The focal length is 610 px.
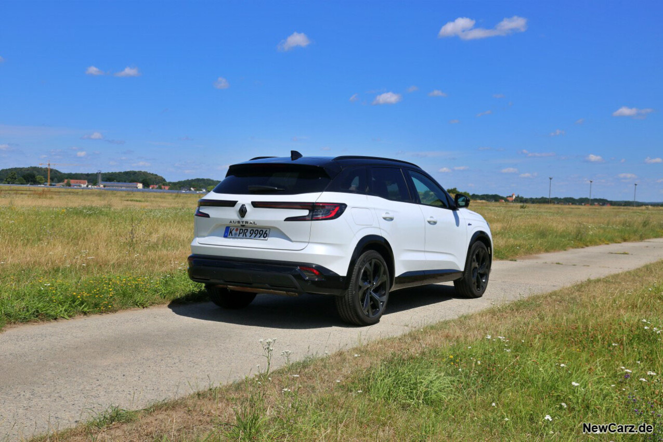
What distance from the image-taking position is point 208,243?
22.0ft

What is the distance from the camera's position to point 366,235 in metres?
6.59

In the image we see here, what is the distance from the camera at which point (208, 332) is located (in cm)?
628

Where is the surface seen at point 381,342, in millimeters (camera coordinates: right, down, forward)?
(466, 1133, 5707)

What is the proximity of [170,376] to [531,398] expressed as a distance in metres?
2.60

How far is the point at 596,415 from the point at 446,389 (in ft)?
3.09

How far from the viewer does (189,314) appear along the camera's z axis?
7195 millimetres

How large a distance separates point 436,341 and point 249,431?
2749 millimetres

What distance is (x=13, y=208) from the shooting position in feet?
65.5

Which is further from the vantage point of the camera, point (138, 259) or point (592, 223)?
point (592, 223)

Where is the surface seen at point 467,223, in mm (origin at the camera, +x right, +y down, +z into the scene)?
(2018, 42, 9062)

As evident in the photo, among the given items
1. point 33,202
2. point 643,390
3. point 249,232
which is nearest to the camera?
point 643,390

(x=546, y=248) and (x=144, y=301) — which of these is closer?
(x=144, y=301)

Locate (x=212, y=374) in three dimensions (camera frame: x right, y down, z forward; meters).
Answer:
(-0.91, 1.18, 4.70)

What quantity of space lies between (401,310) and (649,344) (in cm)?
318

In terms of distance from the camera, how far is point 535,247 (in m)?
17.8

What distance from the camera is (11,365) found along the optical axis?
484cm

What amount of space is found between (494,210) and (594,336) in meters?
59.1

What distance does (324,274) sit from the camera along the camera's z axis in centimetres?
614

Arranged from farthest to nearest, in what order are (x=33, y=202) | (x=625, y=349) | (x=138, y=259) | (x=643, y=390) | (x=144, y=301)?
(x=33, y=202) > (x=138, y=259) > (x=144, y=301) > (x=625, y=349) > (x=643, y=390)

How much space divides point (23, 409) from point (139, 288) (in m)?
4.06

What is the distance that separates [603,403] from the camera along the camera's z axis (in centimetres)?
397
